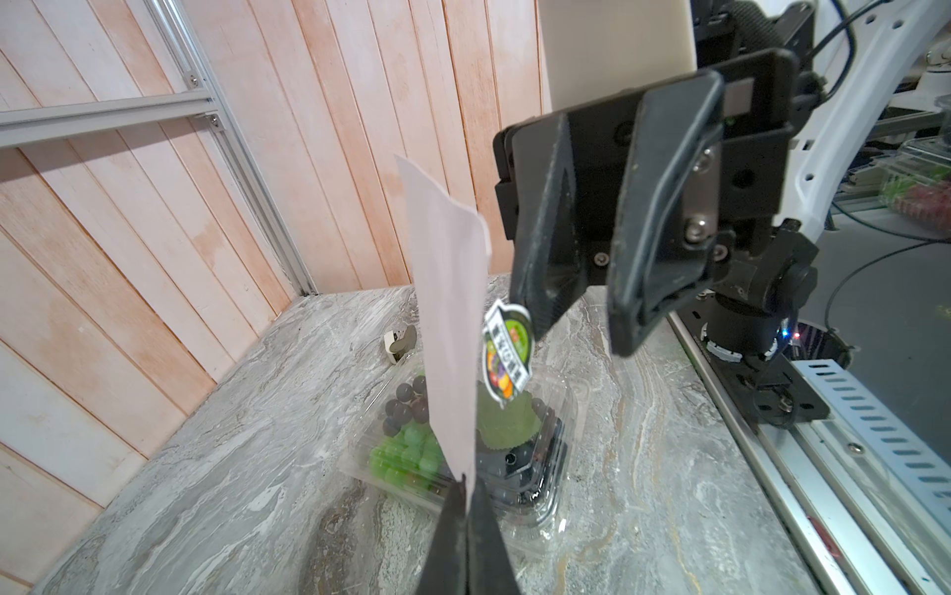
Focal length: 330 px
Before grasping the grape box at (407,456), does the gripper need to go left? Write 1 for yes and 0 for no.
1
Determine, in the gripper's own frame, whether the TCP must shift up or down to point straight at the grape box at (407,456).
down
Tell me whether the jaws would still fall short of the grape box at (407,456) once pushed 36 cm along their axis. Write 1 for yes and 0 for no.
0
